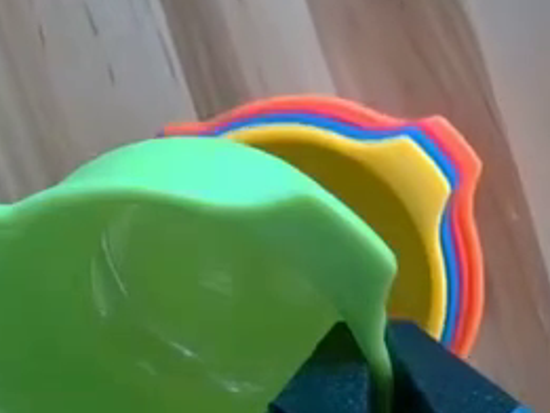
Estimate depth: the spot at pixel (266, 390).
12.3 cm

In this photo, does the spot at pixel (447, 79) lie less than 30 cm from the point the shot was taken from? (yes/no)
Yes

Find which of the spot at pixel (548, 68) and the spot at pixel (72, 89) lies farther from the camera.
The spot at pixel (72, 89)

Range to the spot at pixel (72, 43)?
22.9 cm

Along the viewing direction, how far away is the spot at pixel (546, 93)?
19.2 cm

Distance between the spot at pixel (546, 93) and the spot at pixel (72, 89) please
14.9 cm

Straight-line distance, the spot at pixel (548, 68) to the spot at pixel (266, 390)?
12.7 cm

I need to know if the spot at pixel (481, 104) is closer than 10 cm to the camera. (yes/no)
No

